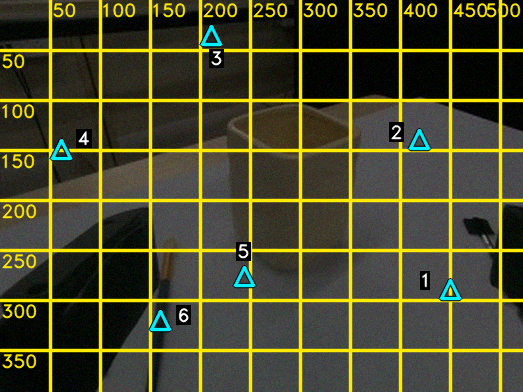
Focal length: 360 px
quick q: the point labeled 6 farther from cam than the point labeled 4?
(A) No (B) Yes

A

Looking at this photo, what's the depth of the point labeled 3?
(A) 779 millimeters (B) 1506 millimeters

B

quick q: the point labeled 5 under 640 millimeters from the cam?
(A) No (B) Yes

B

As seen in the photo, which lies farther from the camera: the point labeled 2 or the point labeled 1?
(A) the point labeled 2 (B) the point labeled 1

A

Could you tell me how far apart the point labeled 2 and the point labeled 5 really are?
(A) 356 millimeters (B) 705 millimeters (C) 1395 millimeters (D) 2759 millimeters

A

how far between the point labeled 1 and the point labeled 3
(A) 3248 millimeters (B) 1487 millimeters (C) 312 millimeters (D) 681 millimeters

B

